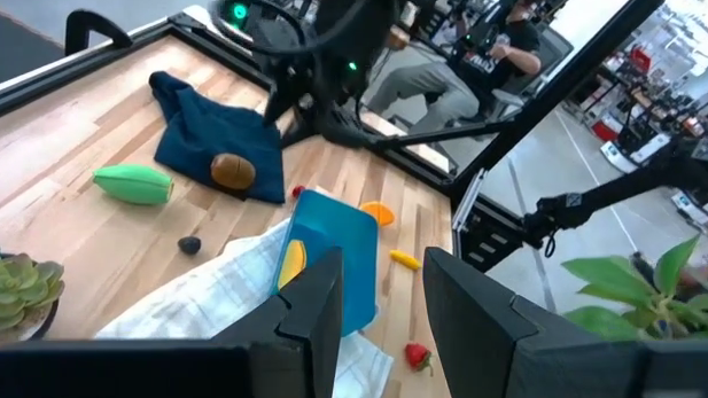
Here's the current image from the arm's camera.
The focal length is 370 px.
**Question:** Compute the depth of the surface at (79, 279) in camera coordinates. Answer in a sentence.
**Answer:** In this image, the depth of the surface at (79, 279) is roughly 15.6 inches.

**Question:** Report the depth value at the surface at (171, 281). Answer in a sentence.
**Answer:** The camera's distance to the surface at (171, 281) comes out to 17.2 inches.

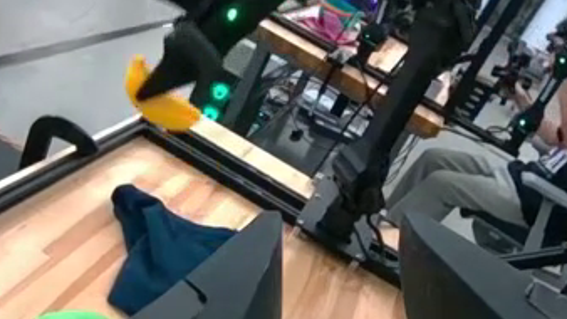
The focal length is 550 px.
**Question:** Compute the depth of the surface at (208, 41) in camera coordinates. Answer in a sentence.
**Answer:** In this image, the depth of the surface at (208, 41) is roughly 22.4 inches.

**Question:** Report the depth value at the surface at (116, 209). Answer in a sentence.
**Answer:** The camera's distance to the surface at (116, 209) comes out to 29.7 inches.

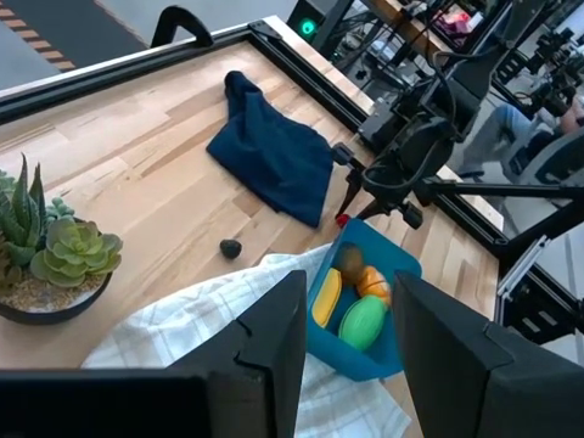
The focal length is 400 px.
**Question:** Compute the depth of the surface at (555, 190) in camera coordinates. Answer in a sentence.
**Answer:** In this image, the depth of the surface at (555, 190) is roughly 28.0 inches.

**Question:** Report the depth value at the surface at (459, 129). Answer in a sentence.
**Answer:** The camera's distance to the surface at (459, 129) comes out to 21.6 inches.

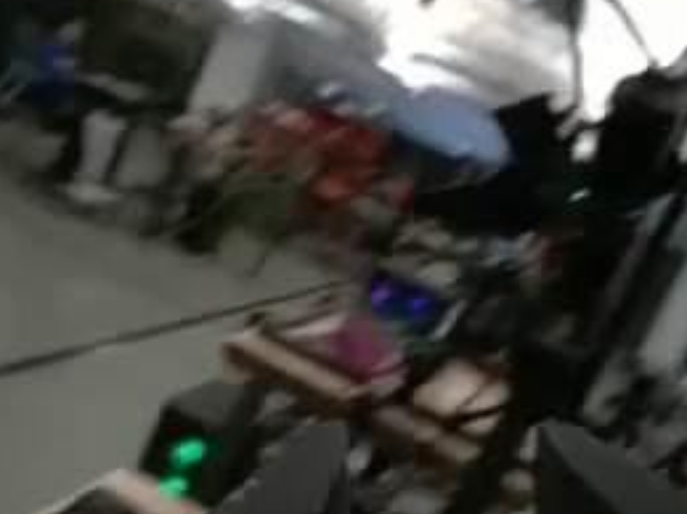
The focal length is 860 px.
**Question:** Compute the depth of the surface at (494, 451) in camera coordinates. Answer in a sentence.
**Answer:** In this image, the depth of the surface at (494, 451) is roughly 35.1 inches.

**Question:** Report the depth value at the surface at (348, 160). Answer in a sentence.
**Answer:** The camera's distance to the surface at (348, 160) comes out to 229.8 inches.

